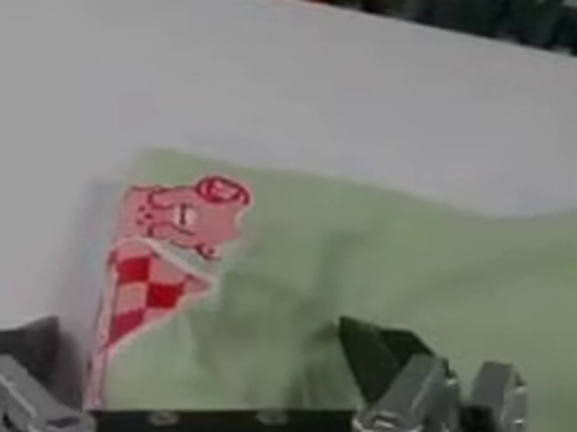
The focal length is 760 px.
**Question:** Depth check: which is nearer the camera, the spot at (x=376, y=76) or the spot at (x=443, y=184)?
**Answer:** The spot at (x=443, y=184).

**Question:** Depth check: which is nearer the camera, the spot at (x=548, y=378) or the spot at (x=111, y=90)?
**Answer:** The spot at (x=548, y=378).

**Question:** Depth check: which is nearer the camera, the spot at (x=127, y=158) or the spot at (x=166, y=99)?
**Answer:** The spot at (x=127, y=158).

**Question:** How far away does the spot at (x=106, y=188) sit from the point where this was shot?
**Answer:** 30.1cm.

